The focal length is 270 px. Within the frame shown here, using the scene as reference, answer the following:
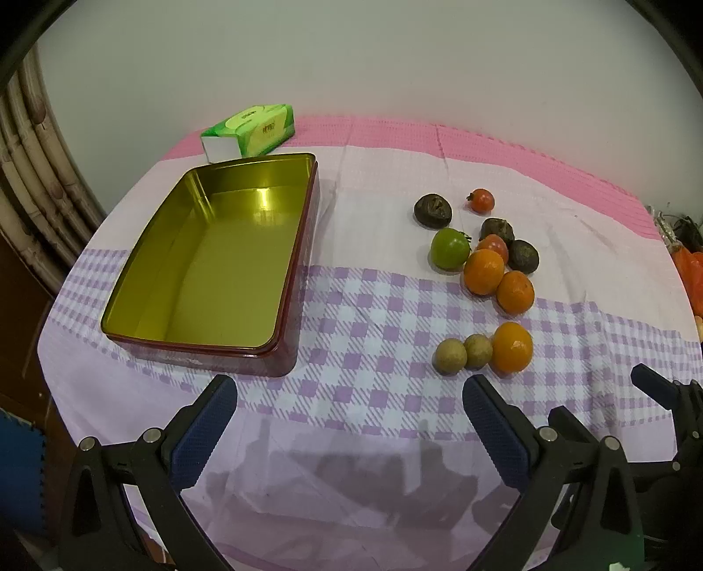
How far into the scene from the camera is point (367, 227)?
276 millimetres

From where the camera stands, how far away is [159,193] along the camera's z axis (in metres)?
0.341

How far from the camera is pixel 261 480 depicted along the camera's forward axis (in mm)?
150

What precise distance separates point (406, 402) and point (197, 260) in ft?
0.802

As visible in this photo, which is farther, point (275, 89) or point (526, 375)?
point (275, 89)

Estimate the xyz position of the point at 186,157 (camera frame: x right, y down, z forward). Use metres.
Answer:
(-0.320, -0.279, 0.408)

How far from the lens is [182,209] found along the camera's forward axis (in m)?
0.279

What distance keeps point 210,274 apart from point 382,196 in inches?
8.37

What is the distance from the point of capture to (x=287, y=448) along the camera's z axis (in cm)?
16.4

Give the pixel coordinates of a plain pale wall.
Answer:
(351, 65)

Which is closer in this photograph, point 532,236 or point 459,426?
point 459,426

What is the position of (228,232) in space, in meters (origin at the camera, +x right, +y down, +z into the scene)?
(-0.136, -0.075, 0.276)

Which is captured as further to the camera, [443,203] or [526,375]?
[443,203]

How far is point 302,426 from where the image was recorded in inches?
6.79

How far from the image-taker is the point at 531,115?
14.02 inches

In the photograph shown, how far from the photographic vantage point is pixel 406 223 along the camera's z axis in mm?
279

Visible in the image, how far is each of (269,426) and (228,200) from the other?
0.902 ft

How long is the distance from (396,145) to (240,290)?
0.333 metres
